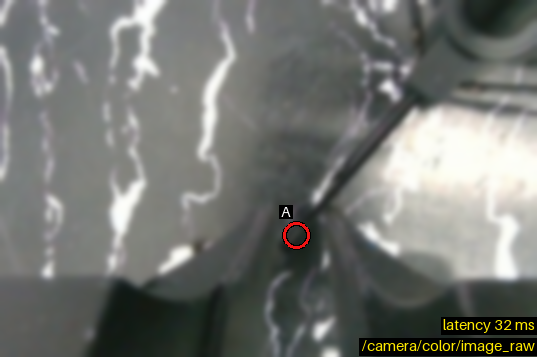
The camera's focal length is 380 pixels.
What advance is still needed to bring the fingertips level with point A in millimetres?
7
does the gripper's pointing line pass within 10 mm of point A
No
